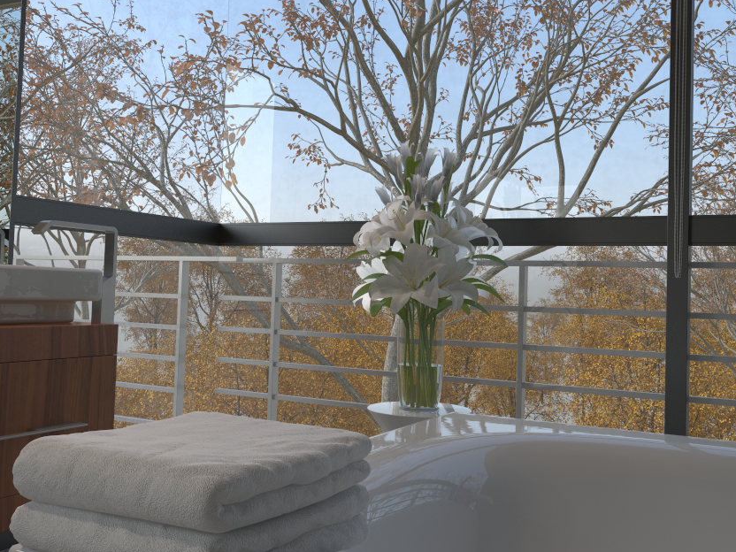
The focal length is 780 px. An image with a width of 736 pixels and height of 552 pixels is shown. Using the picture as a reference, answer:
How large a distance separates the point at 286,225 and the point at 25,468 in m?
2.23

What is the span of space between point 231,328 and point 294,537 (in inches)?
291

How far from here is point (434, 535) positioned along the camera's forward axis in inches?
59.0

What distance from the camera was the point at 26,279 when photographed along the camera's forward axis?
1.99 metres

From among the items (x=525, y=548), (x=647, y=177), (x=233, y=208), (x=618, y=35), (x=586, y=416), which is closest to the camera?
(x=525, y=548)

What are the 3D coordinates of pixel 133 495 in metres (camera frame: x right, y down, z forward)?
(-0.24, 0.23, 0.82)

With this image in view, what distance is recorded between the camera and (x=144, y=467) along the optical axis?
83 cm

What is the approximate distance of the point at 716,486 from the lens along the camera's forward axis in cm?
160

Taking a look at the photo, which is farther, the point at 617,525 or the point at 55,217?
the point at 55,217

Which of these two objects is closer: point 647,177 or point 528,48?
point 647,177

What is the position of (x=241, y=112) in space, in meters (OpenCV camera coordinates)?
(-0.95, -1.23, 5.90)

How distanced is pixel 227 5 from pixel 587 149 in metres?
3.15

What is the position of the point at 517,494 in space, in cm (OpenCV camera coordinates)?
(32, 47, 167)

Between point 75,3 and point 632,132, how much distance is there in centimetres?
351

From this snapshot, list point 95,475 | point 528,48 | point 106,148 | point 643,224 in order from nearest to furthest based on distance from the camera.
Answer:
point 95,475, point 643,224, point 106,148, point 528,48

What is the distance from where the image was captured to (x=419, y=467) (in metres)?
1.55

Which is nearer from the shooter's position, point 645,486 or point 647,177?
point 645,486

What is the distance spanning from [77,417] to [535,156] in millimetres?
3325

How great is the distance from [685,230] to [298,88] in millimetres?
3849

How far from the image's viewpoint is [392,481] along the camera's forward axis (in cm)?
145

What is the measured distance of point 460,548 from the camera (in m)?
1.55

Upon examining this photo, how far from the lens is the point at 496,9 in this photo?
58.5ft

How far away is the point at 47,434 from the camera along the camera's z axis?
199 cm
